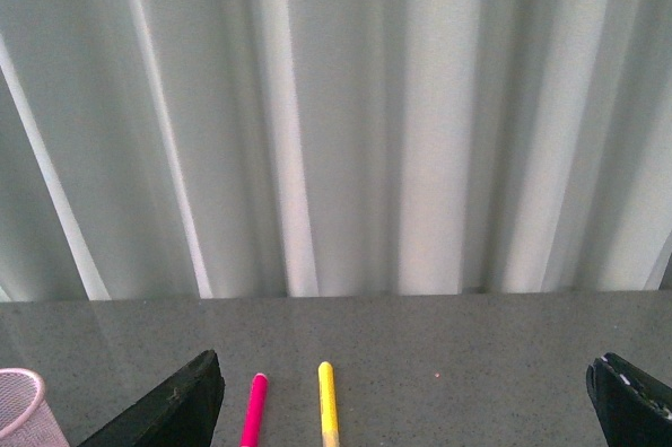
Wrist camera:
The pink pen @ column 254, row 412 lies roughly fifteen inches from the fingertips.
